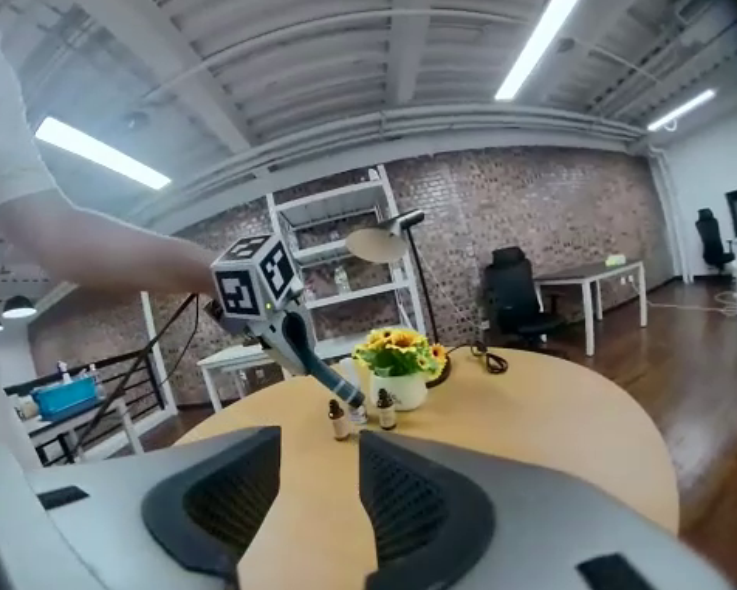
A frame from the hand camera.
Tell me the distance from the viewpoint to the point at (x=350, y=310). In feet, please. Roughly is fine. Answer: 8
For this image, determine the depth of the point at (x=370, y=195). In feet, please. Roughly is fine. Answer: 7
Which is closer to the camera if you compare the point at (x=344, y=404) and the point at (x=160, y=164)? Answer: point at (x=344, y=404)
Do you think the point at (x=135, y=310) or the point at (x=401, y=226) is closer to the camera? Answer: point at (x=401, y=226)
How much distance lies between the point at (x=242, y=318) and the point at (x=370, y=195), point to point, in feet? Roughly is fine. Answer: 7
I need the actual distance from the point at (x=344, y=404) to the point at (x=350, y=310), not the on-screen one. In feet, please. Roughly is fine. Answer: 6
